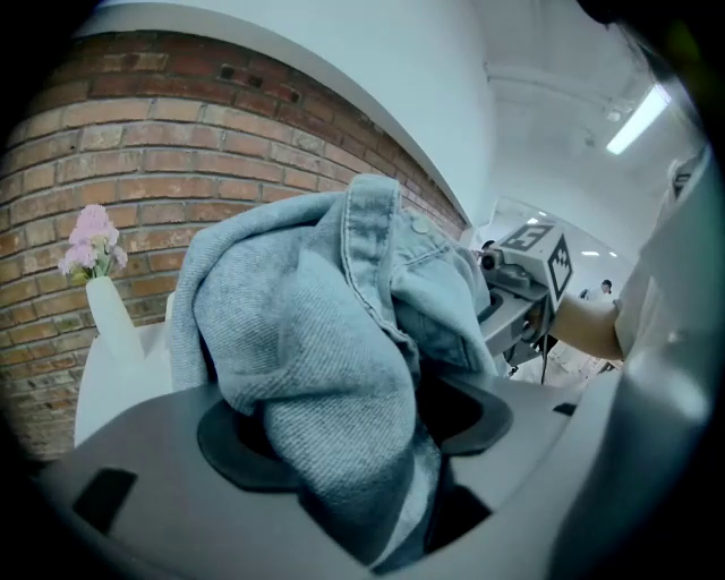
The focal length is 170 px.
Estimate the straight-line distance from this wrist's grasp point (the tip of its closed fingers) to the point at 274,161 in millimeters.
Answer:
528

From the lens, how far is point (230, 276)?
64 millimetres

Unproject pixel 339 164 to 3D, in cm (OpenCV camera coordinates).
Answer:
(-7.0, -42.2, 51.8)

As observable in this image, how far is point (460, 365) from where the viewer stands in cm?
6.6

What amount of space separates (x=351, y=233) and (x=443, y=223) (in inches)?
72.79

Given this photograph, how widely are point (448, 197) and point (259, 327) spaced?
63.89 inches

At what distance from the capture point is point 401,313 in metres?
0.08

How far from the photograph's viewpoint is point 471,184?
1349 mm

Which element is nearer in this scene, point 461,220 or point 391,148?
point 391,148

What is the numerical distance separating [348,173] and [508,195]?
3091mm

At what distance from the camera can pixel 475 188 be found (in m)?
1.53

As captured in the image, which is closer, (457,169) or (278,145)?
(278,145)

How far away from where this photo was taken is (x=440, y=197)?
4.064 ft

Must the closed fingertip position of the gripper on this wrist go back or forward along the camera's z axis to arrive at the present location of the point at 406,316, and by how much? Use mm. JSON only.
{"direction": "back", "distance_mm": 34}

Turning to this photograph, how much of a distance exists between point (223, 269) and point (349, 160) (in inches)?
25.48

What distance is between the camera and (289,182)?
1.427 feet

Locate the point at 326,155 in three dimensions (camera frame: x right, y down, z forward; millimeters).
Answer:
(-106, -422, 468)

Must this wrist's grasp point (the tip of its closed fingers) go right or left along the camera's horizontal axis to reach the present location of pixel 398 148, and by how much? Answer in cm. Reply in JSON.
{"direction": "right", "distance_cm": 17.3}

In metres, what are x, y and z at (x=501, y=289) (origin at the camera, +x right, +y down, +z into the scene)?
(0.155, 0.004, 0.156)

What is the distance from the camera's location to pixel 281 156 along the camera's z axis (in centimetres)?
37.8

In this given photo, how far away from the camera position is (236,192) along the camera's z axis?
344mm

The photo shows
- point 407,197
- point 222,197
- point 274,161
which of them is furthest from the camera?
point 407,197

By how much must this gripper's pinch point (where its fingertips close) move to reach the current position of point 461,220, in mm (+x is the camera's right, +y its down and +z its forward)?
(1453, -996, 2033)

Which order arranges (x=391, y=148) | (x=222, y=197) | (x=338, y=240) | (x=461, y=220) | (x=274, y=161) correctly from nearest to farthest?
1. (x=338, y=240)
2. (x=222, y=197)
3. (x=274, y=161)
4. (x=391, y=148)
5. (x=461, y=220)

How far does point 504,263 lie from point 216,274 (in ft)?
0.82

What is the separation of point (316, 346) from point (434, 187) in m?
1.40

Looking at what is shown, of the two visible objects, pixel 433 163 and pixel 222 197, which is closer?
pixel 222 197
